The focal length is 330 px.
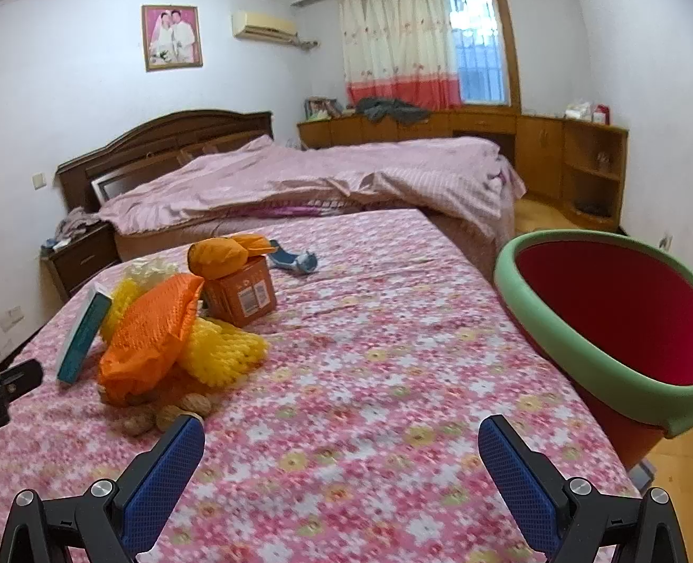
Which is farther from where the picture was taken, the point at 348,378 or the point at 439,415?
the point at 348,378

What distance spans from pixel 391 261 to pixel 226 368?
0.185 meters

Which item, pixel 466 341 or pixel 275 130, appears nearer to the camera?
pixel 466 341

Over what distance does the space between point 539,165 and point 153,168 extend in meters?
3.030

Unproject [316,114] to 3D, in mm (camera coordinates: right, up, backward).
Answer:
(-338, 1963, -3451)

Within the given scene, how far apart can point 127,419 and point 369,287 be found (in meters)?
0.214

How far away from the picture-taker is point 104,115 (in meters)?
1.537

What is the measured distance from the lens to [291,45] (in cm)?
304.6

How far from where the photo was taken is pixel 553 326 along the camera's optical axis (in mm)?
170

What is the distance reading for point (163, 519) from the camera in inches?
2.42

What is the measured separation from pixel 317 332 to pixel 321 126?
11.651ft

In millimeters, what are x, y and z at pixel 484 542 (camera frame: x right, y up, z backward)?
(54, -96, -86)

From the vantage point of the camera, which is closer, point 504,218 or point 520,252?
point 520,252

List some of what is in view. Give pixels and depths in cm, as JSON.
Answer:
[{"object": "blue wrapper", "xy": [293, 263], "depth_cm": 31.9}, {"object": "pink quilt", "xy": [309, 184], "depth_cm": 96.8}, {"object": "orange carton", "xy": [241, 292], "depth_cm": 23.6}]

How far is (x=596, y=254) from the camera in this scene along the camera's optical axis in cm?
29.3

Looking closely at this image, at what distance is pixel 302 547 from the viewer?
0.096 m

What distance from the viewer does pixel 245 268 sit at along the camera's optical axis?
0.237m

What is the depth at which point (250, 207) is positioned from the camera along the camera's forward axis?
1046 millimetres
